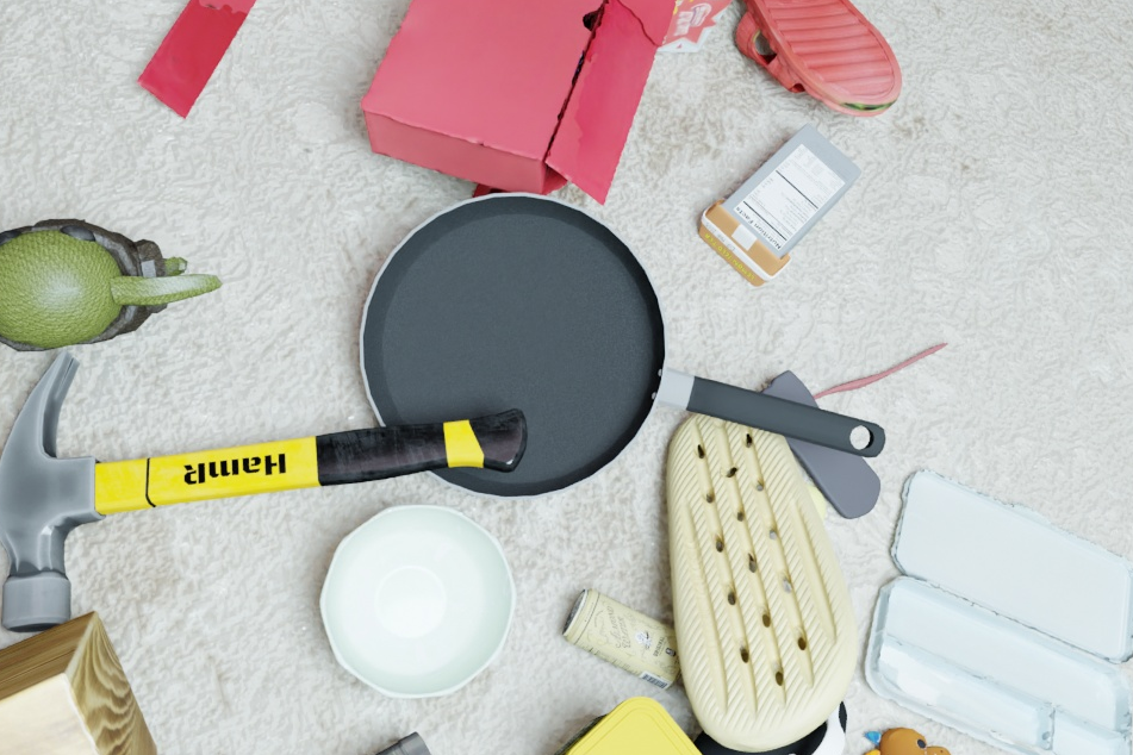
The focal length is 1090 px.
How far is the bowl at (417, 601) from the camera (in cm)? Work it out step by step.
Edges: (319, 601), (515, 601)
Real size: about 12.3 cm
Size in the image = 515 - 319 = 196 px
Depth = focal length * real size / size in the image = 1090 * 12.3 / 196 = 68.4 cm
